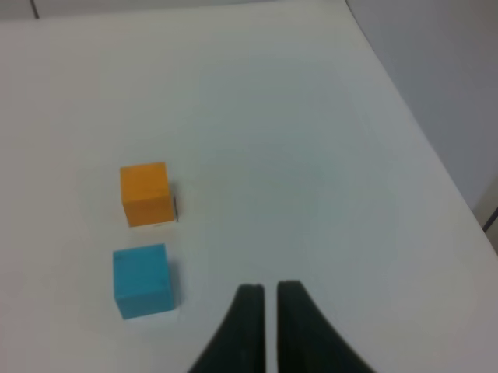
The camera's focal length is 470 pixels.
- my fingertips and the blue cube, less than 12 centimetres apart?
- nope
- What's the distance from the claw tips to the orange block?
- I'd put it at 30.5 centimetres.
